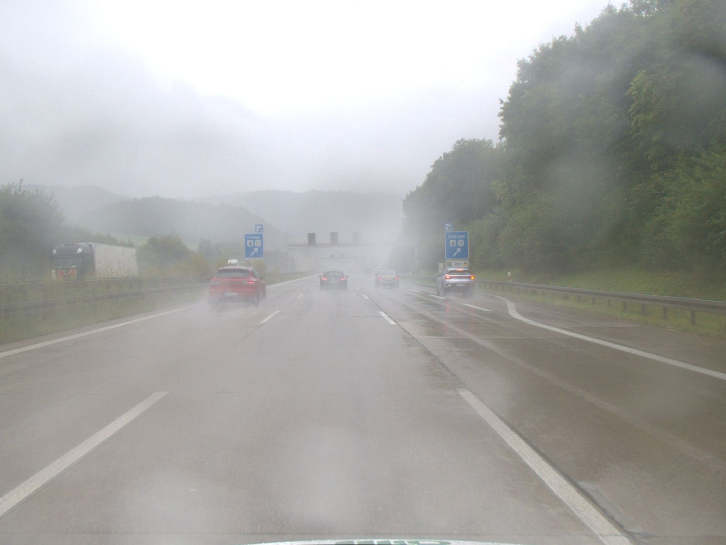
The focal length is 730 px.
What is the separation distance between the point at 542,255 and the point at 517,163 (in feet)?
73.5

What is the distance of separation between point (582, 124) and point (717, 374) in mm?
45672

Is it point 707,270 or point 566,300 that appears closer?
point 707,270

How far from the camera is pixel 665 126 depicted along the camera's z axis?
4379cm

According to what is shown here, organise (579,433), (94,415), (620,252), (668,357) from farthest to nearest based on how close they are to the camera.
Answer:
(620,252) > (668,357) > (94,415) > (579,433)

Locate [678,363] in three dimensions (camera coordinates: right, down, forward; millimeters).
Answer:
(5105, 1401, 11921)

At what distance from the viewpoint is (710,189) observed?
85.9 feet

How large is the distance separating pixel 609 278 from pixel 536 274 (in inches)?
609

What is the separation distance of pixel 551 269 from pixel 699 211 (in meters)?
25.7

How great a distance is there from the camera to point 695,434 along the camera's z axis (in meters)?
6.88

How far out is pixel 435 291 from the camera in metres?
77.9

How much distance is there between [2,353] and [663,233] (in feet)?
92.5

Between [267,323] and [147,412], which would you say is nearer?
[147,412]

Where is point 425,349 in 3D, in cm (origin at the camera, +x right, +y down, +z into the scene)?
(662, 773, 7753)

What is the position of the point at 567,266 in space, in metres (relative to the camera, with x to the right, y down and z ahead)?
(13.37, -0.38, 48.05)

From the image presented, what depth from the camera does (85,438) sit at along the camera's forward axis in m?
6.53

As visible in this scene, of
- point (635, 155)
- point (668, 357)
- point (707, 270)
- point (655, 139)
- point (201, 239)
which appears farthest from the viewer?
point (201, 239)

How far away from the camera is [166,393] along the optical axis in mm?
8838

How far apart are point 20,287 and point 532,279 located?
40.6m

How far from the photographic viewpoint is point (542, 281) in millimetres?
50002

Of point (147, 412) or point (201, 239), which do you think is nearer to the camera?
point (147, 412)

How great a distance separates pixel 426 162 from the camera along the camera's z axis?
77.0 metres

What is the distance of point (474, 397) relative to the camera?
28.7 ft
